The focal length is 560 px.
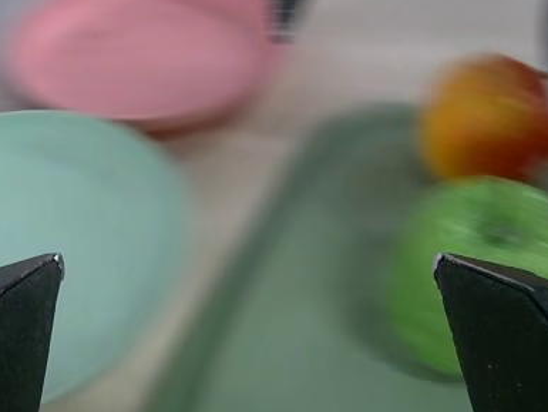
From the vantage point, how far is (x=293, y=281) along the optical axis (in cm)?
26.4

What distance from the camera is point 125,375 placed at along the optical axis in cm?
22.7

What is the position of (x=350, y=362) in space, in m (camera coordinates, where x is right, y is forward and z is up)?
(0.032, 0.237, -0.066)

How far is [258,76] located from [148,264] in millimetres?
159

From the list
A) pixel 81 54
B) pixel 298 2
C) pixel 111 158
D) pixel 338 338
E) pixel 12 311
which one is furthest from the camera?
pixel 81 54

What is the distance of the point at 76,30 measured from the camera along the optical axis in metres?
0.414

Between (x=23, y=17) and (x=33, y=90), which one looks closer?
(x=33, y=90)

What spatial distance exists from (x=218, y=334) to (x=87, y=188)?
116 millimetres

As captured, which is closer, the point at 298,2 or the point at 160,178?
the point at 298,2

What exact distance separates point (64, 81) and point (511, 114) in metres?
0.265

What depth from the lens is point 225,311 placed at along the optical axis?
250mm

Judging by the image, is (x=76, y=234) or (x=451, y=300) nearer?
(x=451, y=300)

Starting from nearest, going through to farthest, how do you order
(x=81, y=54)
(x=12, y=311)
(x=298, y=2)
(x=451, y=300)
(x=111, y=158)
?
(x=12, y=311) → (x=451, y=300) → (x=298, y=2) → (x=111, y=158) → (x=81, y=54)

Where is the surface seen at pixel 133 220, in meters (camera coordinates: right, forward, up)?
(-0.072, 0.282, -0.007)

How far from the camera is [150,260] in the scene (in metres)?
0.264

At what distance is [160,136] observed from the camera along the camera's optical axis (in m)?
0.337

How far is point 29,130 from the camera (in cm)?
31.8

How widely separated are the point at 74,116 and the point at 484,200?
8.89 inches

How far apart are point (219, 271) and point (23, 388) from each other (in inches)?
7.49

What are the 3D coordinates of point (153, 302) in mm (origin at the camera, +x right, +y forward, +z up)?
(-54, 245, -43)

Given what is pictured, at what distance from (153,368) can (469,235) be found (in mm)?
134

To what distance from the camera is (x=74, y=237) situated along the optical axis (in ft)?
0.907

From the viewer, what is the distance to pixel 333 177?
31.4 centimetres
